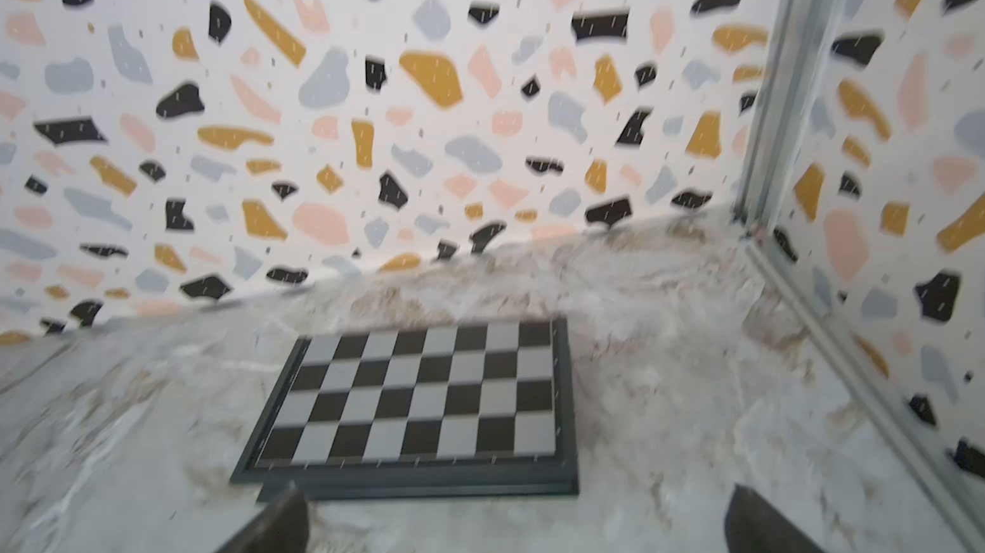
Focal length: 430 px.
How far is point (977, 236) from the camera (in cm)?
28.6
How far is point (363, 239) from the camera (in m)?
0.495
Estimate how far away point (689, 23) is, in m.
0.382
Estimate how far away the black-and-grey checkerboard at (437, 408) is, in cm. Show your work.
Physical size ~ 24.4 cm
Edge pixels: (263, 413), (572, 405)
Apparent size = sqrt((572 - 263)**2 + (413 - 405)**2) = 309 px
Depth = focal length * physical size / apparent size = 430 * 24.4 / 309 = 34.0 cm
